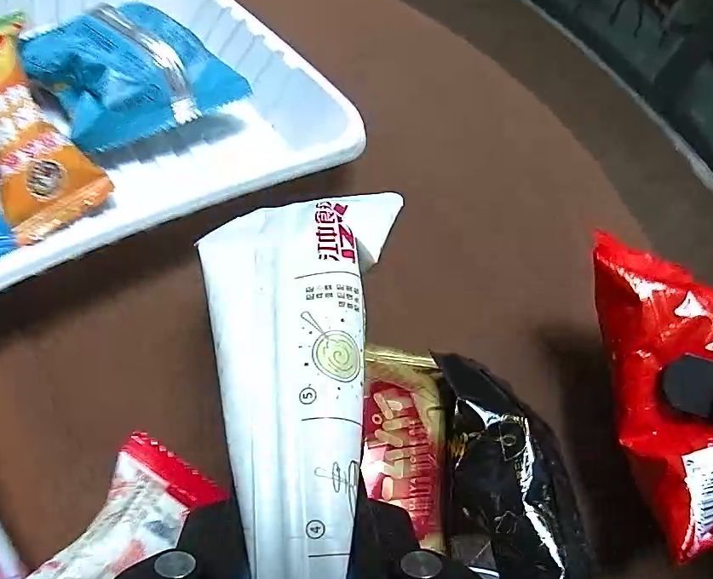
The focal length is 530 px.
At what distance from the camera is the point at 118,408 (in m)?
0.148

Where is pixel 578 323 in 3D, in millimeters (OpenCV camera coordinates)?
(109, 15, 241)

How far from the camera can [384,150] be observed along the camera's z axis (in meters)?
0.258

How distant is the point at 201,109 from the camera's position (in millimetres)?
208

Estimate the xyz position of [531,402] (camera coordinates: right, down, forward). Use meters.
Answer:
(0.073, 0.045, 0.206)

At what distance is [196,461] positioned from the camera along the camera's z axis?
0.148 meters

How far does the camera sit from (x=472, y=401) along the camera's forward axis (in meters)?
0.169

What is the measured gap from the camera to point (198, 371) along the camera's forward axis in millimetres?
164

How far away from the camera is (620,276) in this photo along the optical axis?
19.0 cm

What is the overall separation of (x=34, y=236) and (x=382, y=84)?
21.2 centimetres

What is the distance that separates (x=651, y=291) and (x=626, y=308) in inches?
0.52

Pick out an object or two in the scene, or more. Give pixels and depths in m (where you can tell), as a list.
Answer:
- red-tipped packet [135,524]
- brown round table [483,142]: 0.296 m
- gold-and-red pie packet [402,439]: 0.162 m
- long white packet [303,430]: 0.101 m
- black foil packet [517,481]: 0.151 m

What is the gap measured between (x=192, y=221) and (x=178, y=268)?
0.023 meters

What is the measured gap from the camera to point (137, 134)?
0.196 m

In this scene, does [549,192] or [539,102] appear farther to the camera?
[539,102]

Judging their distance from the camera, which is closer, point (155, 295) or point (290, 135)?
point (155, 295)

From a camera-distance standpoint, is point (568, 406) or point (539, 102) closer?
point (568, 406)

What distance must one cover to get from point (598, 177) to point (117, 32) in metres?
0.303
